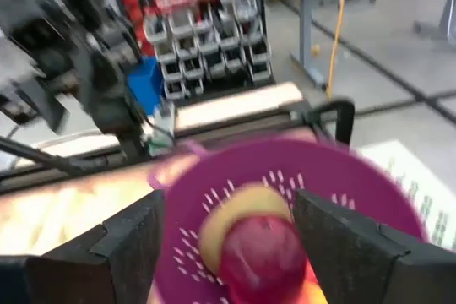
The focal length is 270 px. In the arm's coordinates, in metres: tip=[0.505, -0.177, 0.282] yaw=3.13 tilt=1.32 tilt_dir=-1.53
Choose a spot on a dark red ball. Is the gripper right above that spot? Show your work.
Dark red ball: pixel (262, 248)
Spot straight below the gripper: (240, 253)
Offset right in the image ≈ 0.010 m
Offset up in the image ≈ 0.000 m
Image right, in the arm's axes = (cos(yaw), sin(yaw)) = (cos(3.13), sin(3.13)) = (-1.000, 0.012)
Image up, in the arm's axes = (-sin(yaw), cos(yaw)) = (-0.012, -1.000)
Move = offset right × image right + offset up × image up = 0.010 × (-1.000, 0.012) + 0.000 × (-0.012, -1.000) = (-0.010, 0.000) m
Goal = tip + move = (0.505, -0.177) + (-0.010, 0.000) = (0.495, -0.177) m
Length of the move = √((-0.010)² + 0.000²) = 0.010 m
Lined up (within 0.02 m)? 0.010 < 0.02, so yes
